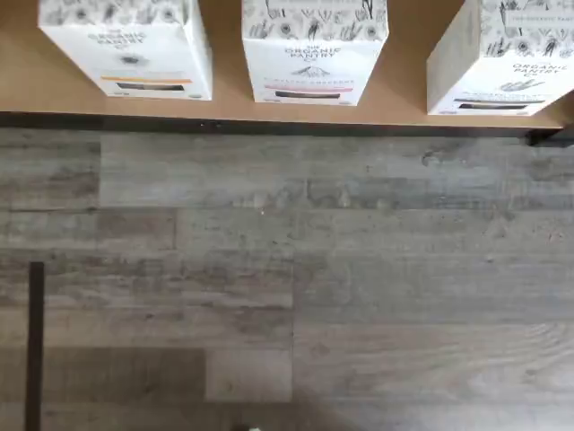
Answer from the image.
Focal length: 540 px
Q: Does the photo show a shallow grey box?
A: no
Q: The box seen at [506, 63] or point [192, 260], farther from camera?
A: point [192, 260]
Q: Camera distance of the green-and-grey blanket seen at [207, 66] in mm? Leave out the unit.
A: no green-and-grey blanket in this image
